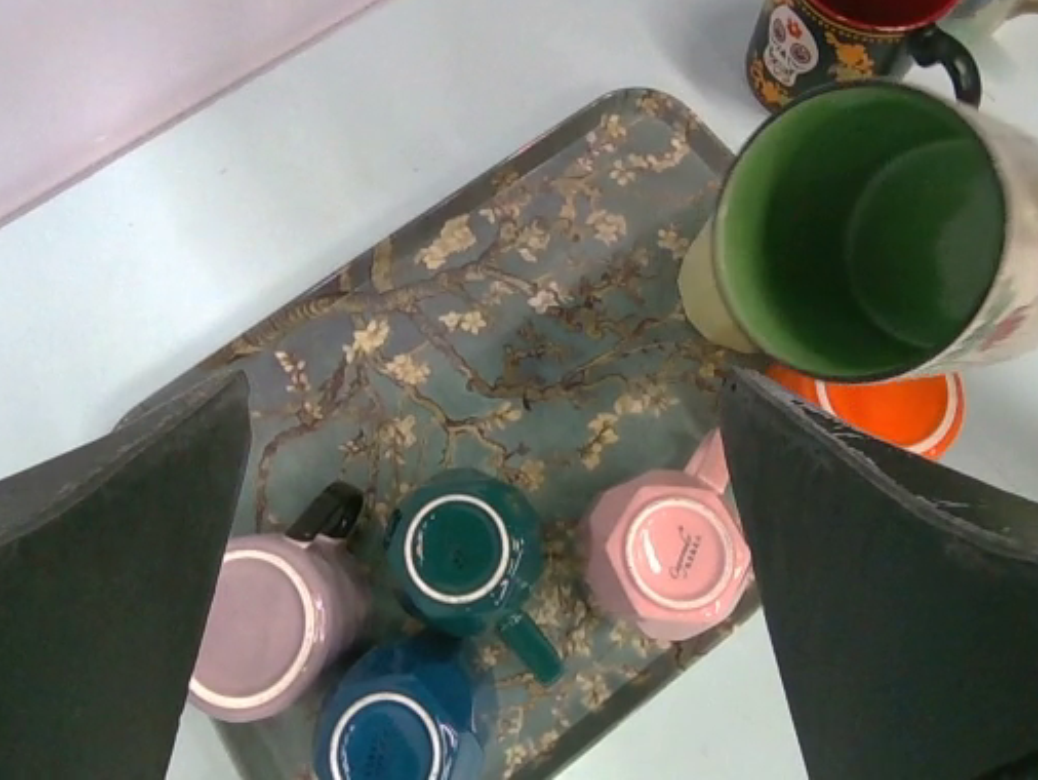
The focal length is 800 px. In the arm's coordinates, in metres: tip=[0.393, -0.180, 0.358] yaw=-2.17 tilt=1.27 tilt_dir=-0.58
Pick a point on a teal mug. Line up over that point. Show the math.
Teal mug: at (466, 553)
Spot straight below the gripper: (525, 525)
Error right in the image ≈ -0.027 m
Error up in the image ≈ -0.012 m
Image right, in the arm's axes = (cos(yaw), sin(yaw)) = (cos(-2.17), sin(-2.17)) = (-0.564, -0.826)
Image up, in the arm's axes = (-sin(yaw), cos(yaw)) = (0.826, -0.564)
Move = error right × image right + error up × image up = -0.027 × (-0.564, -0.826) + (-0.012) × (0.826, -0.564) = (0.005, 0.029) m
New position = tip + move = (0.393, -0.180) + (0.005, 0.029) = (0.398, -0.151) m
Distance to move = √(0.005² + 0.029²) = 0.029 m
Lined up already (within 0.02 m)? 0.029 ≥ 0.02, so no
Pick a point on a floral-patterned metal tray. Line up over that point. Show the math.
Floral-patterned metal tray: at (511, 339)
Spot straight below the gripper: (525, 525)
Error right in the image ≈ -0.010 m
Error up in the image ≈ 0.124 m
Image right, in the arm's axes = (cos(yaw), sin(yaw)) = (cos(-2.17), sin(-2.17)) = (-0.564, -0.826)
Image up, in the arm's axes = (-sin(yaw), cos(yaw)) = (0.826, -0.564)
Move = error right × image right + error up × image up = -0.010 × (-0.564, -0.826) + 0.124 × (0.826, -0.564) = (0.108, -0.062) m
New position = tip + move = (0.393, -0.180) + (0.108, -0.062) = (0.501, -0.242) m
Distance to move = √(0.108² + (-0.062)²) = 0.125 m
Lined up already (within 0.02 m)? 0.125 ≥ 0.02, so no
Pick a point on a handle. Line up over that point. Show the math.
Handle: at (930, 46)
Spot straight below the gripper: (525, 525)
Error right in the image ≈ 0.237 m
Error up in the image ≈ 0.263 m
Image right, in the arm's axes = (cos(yaw), sin(yaw)) = (cos(-2.17), sin(-2.17)) = (-0.564, -0.826)
Image up, in the arm's axes = (-sin(yaw), cos(yaw)) = (0.826, -0.564)
Move = error right × image right + error up × image up = 0.237 × (-0.564, -0.826) + 0.263 × (0.826, -0.564) = (0.084, -0.344) m
New position = tip + move = (0.393, -0.180) + (0.084, -0.344) = (0.477, -0.524) m
Distance to move = √(0.084² + (-0.344)²) = 0.354 m
Lined up already (within 0.02 m)? 0.354 ≥ 0.02, so no
